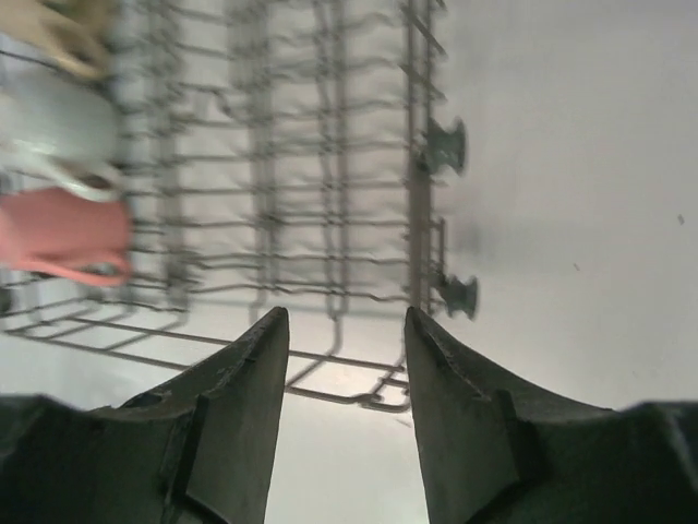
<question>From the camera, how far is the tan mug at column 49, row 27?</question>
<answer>Roughly 35.6 centimeters</answer>
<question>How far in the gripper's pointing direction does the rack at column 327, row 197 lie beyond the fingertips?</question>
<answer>Roughly 18.3 centimeters</answer>
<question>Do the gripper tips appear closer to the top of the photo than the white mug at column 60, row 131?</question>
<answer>No</answer>
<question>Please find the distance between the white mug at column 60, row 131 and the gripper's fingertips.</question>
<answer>Roughly 37.5 centimeters</answer>
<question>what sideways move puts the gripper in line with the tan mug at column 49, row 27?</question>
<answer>Left by 25.1 centimeters</answer>
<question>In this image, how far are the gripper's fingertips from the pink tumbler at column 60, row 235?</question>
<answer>Roughly 38.6 centimeters</answer>
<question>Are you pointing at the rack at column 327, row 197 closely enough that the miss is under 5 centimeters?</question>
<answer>No</answer>
